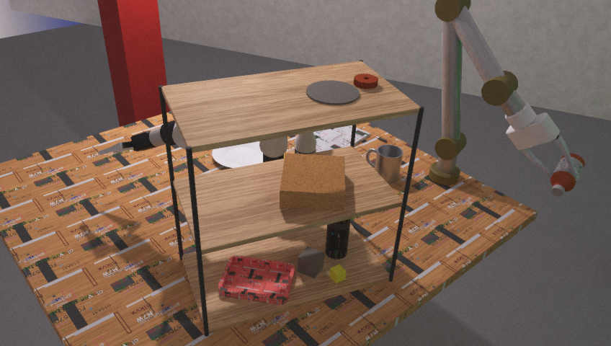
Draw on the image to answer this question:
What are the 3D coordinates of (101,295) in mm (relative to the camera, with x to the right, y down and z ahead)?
(-447, 270, 1161)

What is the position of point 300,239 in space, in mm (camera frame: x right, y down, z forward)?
(-12, 167, 1325)

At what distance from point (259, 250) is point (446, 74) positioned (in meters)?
0.683

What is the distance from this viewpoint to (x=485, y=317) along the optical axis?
7.787 feet

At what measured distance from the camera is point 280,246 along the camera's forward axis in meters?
1.302

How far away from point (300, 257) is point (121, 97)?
1.824m

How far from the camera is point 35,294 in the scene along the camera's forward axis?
116.0 centimetres

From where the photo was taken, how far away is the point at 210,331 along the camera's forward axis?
1085mm

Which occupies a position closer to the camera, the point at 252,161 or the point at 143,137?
the point at 143,137

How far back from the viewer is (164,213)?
4.625 ft

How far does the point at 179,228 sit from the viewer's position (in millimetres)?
1212

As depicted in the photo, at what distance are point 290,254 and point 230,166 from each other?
1.381 ft

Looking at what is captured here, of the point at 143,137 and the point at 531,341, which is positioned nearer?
the point at 143,137

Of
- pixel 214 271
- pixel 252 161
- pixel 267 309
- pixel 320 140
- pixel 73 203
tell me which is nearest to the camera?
pixel 267 309

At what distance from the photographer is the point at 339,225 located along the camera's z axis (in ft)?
3.956

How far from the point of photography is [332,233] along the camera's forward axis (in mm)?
1225

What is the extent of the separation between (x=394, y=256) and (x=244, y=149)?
2.257ft
